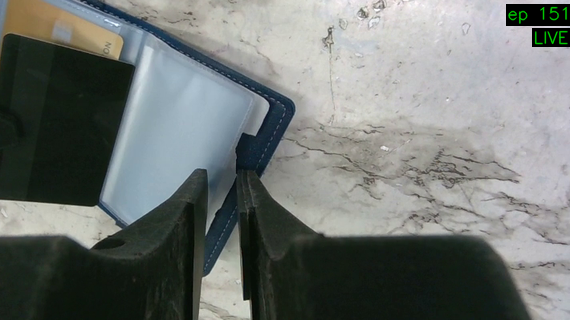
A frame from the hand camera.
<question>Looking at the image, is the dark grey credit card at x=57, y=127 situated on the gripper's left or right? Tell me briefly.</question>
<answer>My answer: left.</answer>
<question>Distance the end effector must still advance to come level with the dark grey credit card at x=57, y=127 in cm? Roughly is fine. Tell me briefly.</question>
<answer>Roughly 3cm.</answer>
